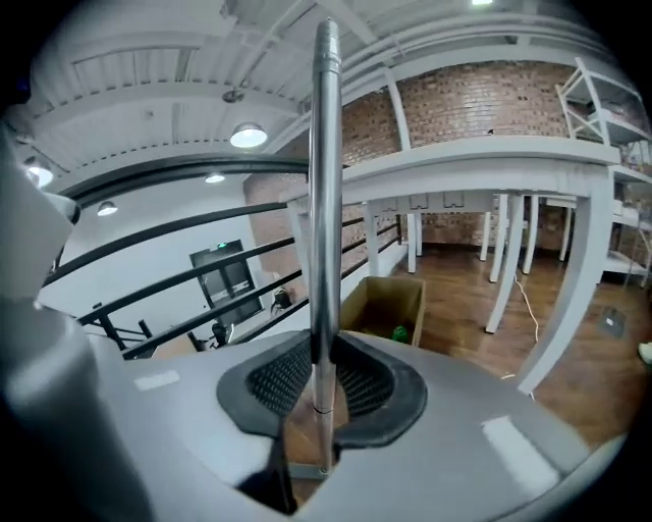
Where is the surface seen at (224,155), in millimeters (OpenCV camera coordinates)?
(-360, -367, 439)

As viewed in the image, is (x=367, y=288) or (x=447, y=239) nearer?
(x=367, y=288)

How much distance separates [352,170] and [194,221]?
1.712ft

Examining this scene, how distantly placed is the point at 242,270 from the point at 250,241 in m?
1.22

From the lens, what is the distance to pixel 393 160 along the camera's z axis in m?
0.22

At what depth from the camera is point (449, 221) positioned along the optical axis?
1.52m

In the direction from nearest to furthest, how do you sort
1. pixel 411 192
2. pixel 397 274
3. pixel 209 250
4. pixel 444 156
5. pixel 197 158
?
pixel 444 156 < pixel 411 192 < pixel 197 158 < pixel 397 274 < pixel 209 250

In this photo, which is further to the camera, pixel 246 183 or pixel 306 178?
pixel 246 183

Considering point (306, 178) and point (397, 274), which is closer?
point (306, 178)

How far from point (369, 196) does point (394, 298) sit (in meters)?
0.61

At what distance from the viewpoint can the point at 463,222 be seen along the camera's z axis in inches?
55.92

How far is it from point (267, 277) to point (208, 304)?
98.73 inches

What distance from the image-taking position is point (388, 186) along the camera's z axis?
0.868 ft

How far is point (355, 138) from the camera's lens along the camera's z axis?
1.95 m

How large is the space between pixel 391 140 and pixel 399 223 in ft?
3.67

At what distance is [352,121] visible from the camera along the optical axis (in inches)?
73.10

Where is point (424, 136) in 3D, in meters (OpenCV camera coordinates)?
(1.188, -1.445, 1.366)

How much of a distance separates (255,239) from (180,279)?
5.73m

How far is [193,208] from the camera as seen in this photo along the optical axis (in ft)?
12.89

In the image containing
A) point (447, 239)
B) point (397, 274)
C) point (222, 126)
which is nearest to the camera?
point (397, 274)

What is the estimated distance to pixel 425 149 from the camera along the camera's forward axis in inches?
7.11

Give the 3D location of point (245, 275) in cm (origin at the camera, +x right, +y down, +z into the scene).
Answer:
(-322.3, 74.7, 583.6)

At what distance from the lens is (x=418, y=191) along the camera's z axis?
237 mm
